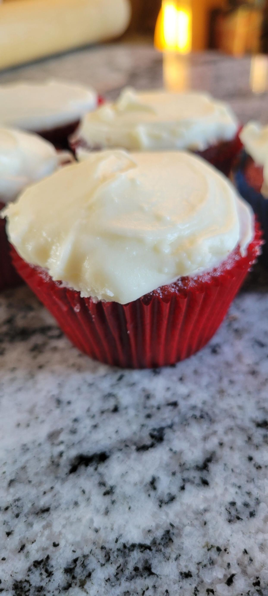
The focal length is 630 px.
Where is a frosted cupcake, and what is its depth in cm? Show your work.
Location: (134, 252)
Edges: (9, 238), (249, 266)
Apparent size = √((249 - 9)² + (266 - 238)²) = 242 px
True size ≈ 6.7 cm
Depth = focal length × true size / apparent size = 630 × 6.7 / 242 = 17.4 cm
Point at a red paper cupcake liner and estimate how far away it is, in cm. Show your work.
Location: (146, 316)
Edges: (58, 323), (230, 303)
Apparent size = √((230 - 58)² + (323 - 303)²) = 173 px
True size ≈ 5.1 cm
Depth = focal length × true size / apparent size = 630 × 5.1 / 173 = 18.6 cm
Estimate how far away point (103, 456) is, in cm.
17.5
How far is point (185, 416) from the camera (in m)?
0.184
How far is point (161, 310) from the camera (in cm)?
17.6
